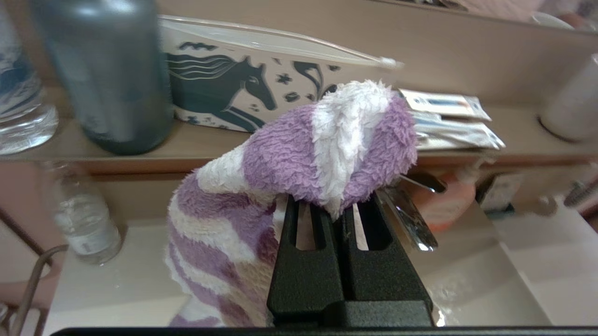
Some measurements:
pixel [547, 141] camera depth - 0.421 meters
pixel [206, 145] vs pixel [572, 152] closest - pixel [206, 145]
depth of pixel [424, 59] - 0.360 meters
